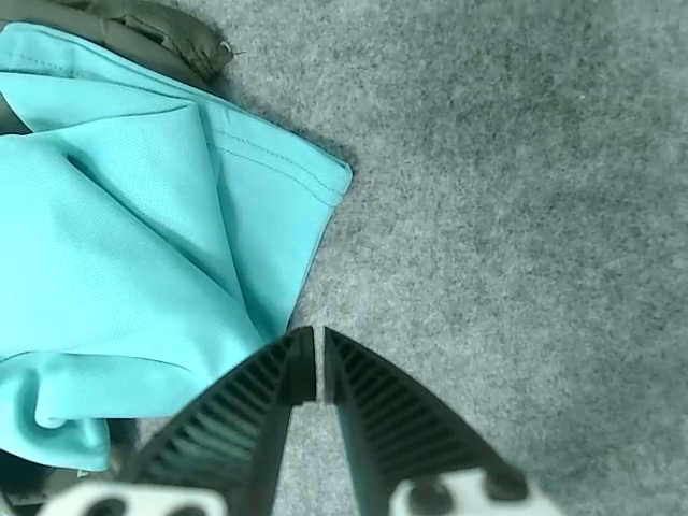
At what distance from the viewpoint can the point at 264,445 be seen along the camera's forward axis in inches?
3.62

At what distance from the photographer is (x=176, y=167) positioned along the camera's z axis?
6.48 inches

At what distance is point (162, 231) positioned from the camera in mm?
167

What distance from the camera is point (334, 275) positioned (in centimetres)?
19.3

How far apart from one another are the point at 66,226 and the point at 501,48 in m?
0.154

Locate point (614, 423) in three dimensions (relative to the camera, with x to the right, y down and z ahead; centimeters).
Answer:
(11.1, 6.7, 19.5)

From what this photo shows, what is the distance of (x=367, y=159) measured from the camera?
181 mm

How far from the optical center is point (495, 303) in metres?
0.188

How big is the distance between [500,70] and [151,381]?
0.163 meters

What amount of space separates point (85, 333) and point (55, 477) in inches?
3.18

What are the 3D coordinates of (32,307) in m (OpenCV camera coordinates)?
(-0.097, 0.017, 0.158)

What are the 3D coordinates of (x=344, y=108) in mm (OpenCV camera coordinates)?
(3, -53, 177)

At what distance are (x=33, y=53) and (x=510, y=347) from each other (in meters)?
0.199

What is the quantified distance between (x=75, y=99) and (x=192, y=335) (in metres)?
0.088

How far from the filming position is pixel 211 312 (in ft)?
0.551

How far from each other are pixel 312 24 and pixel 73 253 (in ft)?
0.364

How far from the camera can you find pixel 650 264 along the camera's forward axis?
17.8 centimetres

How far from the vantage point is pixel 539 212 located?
0.178 m
